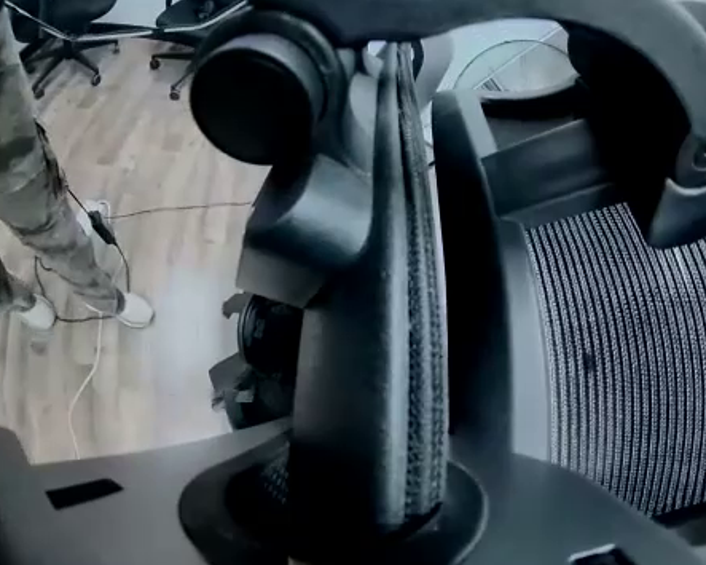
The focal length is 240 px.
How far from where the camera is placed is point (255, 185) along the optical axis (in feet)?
3.829

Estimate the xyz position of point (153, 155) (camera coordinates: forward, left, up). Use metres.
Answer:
(0.881, 0.959, 0.632)

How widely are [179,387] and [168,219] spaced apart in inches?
27.87

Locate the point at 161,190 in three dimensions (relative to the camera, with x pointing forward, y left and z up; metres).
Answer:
(0.877, 0.865, 0.429)

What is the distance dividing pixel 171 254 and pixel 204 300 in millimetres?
246

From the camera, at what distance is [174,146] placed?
0.954m

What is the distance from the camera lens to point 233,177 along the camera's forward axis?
3.623ft

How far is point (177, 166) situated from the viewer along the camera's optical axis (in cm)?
94.5

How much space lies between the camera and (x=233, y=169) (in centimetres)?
111.5

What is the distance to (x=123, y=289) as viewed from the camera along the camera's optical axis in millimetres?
702

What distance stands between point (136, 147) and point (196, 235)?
596 mm

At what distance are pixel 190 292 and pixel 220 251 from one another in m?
0.230

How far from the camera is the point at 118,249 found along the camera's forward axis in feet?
2.352

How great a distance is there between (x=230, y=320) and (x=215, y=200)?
0.580 m

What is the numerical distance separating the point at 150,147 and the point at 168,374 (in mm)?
1080

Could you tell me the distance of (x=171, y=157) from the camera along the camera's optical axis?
0.932 metres

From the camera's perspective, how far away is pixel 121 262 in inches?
28.27

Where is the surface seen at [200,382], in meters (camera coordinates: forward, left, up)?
(0.791, 0.594, -0.389)
